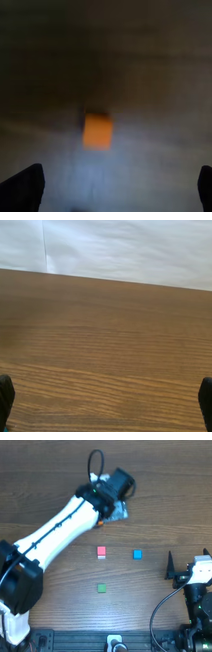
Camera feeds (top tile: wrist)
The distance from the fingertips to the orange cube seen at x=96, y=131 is 8.5 cm.
